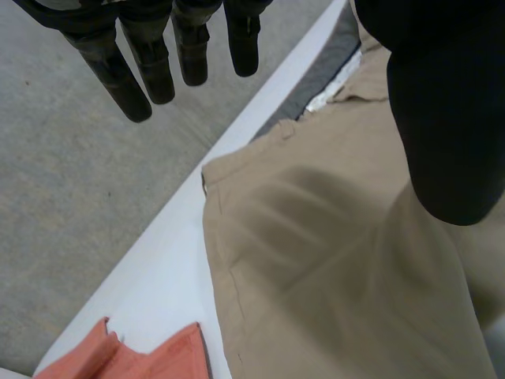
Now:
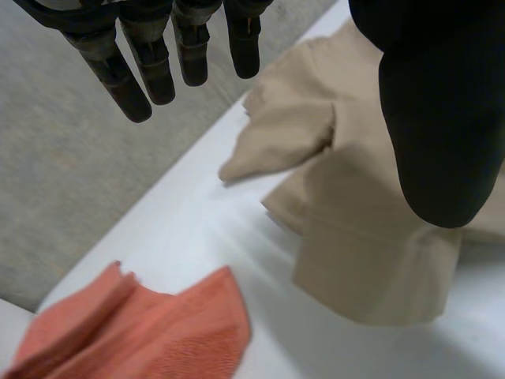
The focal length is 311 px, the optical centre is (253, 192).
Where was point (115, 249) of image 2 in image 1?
[105, 304]
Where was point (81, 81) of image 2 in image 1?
[62, 144]
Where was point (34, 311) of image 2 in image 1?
[30, 375]
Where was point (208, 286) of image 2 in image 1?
[177, 344]
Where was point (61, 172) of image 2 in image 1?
[50, 232]
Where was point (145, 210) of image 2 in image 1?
[133, 260]
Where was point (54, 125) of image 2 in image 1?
[39, 189]
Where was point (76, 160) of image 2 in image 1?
[63, 219]
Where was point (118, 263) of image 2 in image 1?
[106, 319]
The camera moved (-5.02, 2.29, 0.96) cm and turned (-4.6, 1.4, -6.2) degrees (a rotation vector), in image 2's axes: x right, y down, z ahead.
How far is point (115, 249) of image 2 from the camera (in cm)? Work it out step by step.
Match in image 1: (105, 304)
Lens distortion: small
With the camera's turn undone = (105, 304) rotated by (4.6, -1.4, 6.2) degrees = (89, 261)
Shift in x = 89 − 115 = -26 px
Pixels from centre = 89 − 253 = -164 px
Depth = (focal length × move right − pixels from centre × move ahead) / shift = (311 × (-5.02) − (-164) × 0.96) / (-26) = (-1561.22 − (-157.44)) / (-26) = -1403.78 / (-26) = 54.0 cm
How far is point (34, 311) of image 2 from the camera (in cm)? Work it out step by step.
Match in image 1: (30, 375)
Lens distortion: small
With the camera's turn undone = (30, 375) rotated by (4.6, -1.4, 6.2) degrees = (11, 321)
Shift in x = 11 − 34 = -23 px
Pixels from centre = 11 − 253 = -242 px
Depth = (focal length × move right − pixels from centre × move ahead) / shift = (311 × (-5.02) − (-242) × 0.96) / (-23) = (-1561.22 − (-232.32)) / (-23) = -1328.9 / (-23) = 57.8 cm
